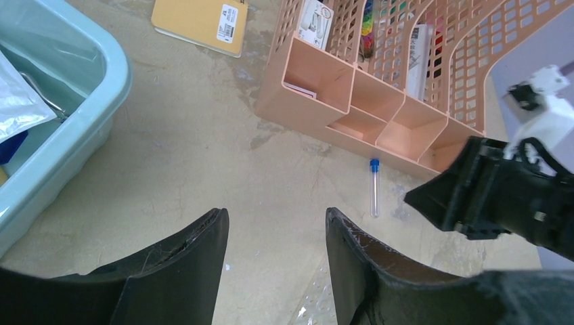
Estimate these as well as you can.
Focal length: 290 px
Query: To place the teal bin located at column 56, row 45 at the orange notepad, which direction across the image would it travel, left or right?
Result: right
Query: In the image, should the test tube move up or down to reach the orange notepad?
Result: up
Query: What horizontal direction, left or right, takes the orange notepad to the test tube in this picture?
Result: right
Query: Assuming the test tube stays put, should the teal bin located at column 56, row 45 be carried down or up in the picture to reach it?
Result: down
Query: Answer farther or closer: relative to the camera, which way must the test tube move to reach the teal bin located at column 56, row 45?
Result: closer
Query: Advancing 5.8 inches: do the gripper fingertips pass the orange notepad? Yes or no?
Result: no
